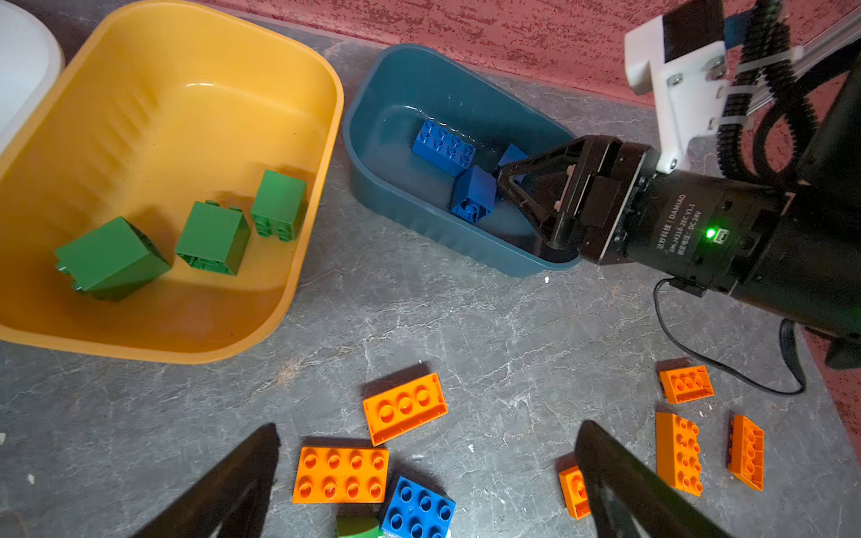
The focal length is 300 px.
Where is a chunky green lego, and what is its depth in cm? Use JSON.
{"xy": [216, 232], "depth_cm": 21.6}
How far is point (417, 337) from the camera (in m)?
0.275
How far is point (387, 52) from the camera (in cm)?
28.0
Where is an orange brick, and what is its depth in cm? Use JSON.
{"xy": [680, 467], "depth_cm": 29.7}
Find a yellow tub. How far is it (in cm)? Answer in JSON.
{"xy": [189, 101], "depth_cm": 27.2}
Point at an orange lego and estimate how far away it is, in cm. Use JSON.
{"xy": [408, 406], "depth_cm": 24.7}
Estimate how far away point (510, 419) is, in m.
0.279
